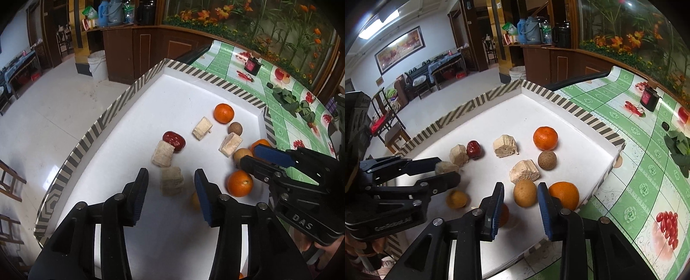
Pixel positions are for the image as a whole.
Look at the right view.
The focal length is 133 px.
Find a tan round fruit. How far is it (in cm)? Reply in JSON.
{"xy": [525, 193], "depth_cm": 12.5}
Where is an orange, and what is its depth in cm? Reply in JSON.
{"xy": [565, 195], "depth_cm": 11.0}
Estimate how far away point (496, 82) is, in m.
2.233
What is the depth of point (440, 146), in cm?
20.0
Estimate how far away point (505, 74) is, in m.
1.922
